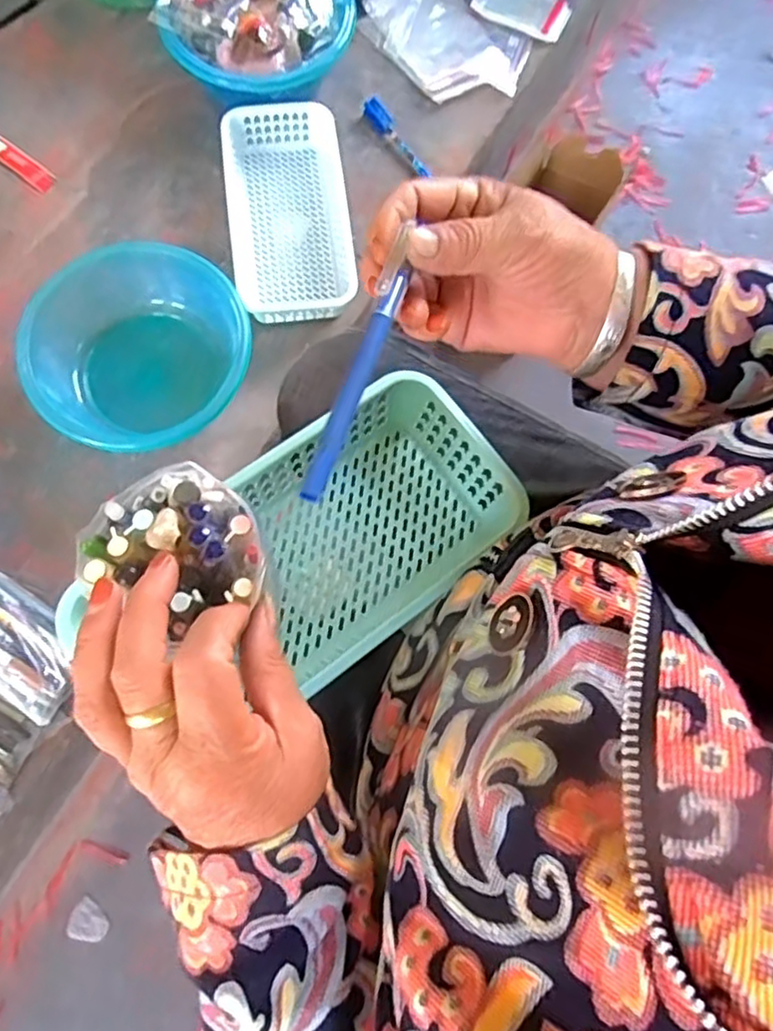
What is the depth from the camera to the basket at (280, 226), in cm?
75.2
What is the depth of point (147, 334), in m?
0.64
